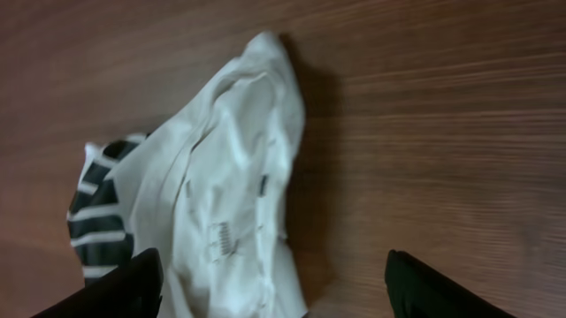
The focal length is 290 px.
Operator: Tell me the distance between the camera and the surface at x=483, y=206. A rough figure will do.
Robot: In this image, the depth of the surface at x=483, y=206 is roughly 16 centimetres.
Operator: I need to know: is the surface at x=14, y=70 nearer the camera than the surface at x=402, y=117 is? (Y/N)
Robot: N
Operator: How far away does the surface at x=239, y=15 sit from the point where this was shot? A rough figure will do.
Robot: Looking through the camera, the surface at x=239, y=15 is about 21 centimetres away.
Operator: Where along the depth axis is the surface at x=477, y=251, counting from the camera? A rough figure will do.
Robot: The surface at x=477, y=251 sits 17 centimetres from the camera.
Operator: Distance from camera to the surface at x=444, y=76: does it exceed 12 centimetres? (Y/N)
Robot: Y
Operator: Is the gap between the camera and the surface at x=325, y=168 smaller than 11 centimetres? (Y/N)
Robot: N
Operator: distance between the surface at x=14, y=70 and the surface at x=444, y=76? A rough figure will do.
Robot: The Euclidean distance from the surface at x=14, y=70 to the surface at x=444, y=76 measures 48 centimetres.
